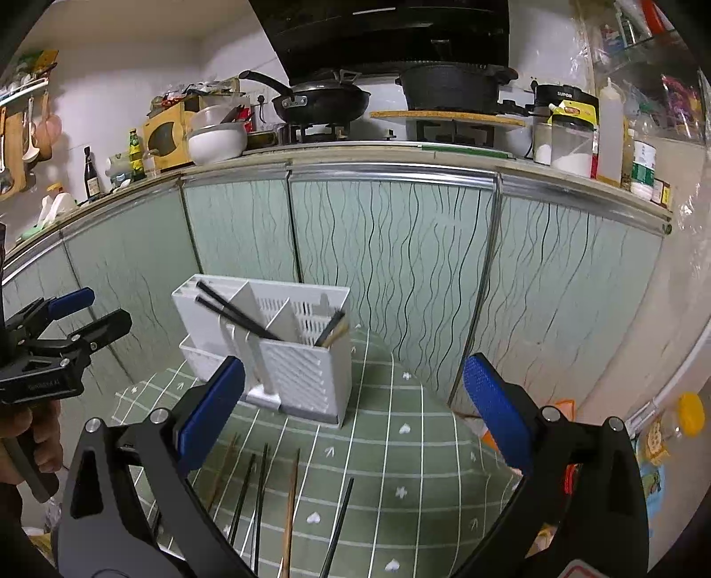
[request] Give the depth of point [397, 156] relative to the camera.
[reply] 0.477 m.
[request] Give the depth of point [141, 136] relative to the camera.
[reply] 0.893 m.
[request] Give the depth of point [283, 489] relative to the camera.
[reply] 0.260 m.
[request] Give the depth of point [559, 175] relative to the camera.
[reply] 0.358 m.
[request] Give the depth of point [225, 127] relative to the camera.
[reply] 0.620 m.
